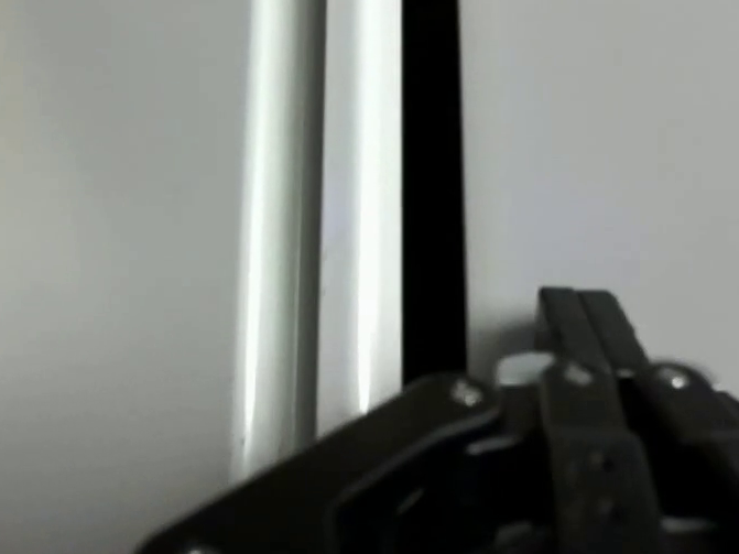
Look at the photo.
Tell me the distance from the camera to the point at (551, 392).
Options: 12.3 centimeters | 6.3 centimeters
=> 12.3 centimeters
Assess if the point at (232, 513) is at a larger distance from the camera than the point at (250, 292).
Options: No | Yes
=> No
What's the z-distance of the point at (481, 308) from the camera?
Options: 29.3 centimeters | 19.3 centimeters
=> 19.3 centimeters
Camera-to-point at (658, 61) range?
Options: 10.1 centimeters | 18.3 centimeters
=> 18.3 centimeters
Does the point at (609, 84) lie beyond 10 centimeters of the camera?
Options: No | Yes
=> Yes
